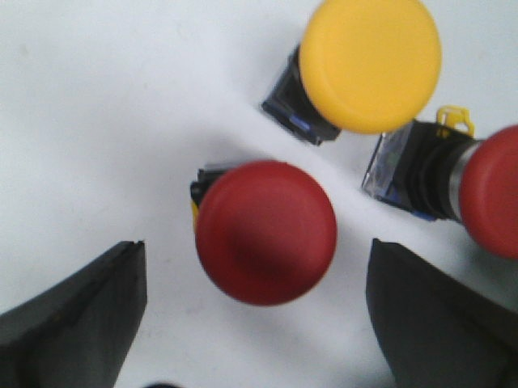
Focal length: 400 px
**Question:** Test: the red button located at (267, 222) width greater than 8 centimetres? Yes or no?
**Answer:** No

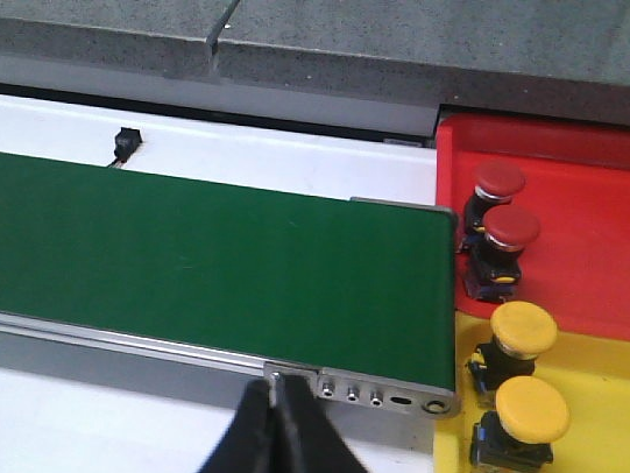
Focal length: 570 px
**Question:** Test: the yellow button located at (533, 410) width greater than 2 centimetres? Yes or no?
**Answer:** Yes

